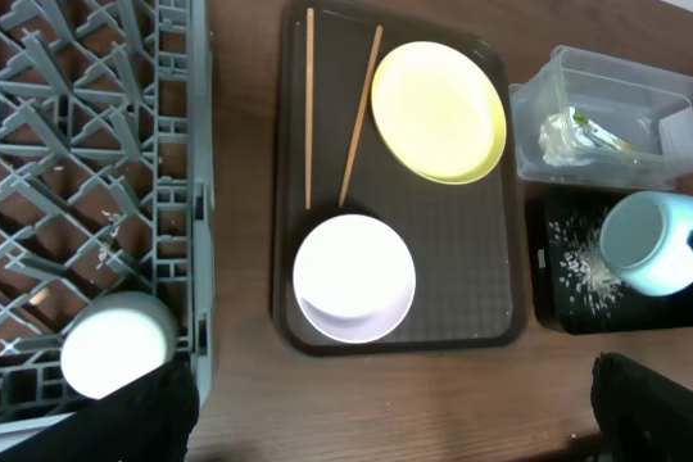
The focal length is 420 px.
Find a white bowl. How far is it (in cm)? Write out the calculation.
Position in the image: (354, 275)
Endpoints: (354, 214), (354, 342)
Size in pixels = 342 - 214 = 128 px
True size ≈ 12.0 cm
Distance from the camera = focal length · true size / size in pixels = 420 · 12.0 / 128 = 39.4 cm
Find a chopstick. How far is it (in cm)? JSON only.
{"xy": [377, 36], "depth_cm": 50.7}
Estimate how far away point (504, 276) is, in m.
0.513
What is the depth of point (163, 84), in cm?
39.6
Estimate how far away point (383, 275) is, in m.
0.432
